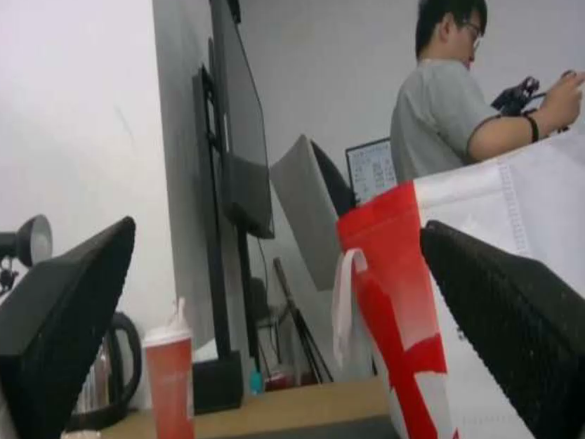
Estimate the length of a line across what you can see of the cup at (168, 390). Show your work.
Real span ≈ 6.8 cm
Opposite edges: (151, 392), (192, 389)
Apparent span = √((192 − 151)² + (392 − 389)²) = 41 px
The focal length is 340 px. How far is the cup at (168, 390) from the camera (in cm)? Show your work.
Distance = focal length × real span / apparent span = 340 × 6.8 / 41 = 56.4 cm
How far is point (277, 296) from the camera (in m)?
3.204
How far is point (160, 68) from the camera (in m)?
1.095
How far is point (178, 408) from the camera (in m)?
0.561
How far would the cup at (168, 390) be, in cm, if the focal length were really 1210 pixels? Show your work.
Distance = focal length × real span / apparent span = 1210 × 6.8 / 41 = 200.7 cm
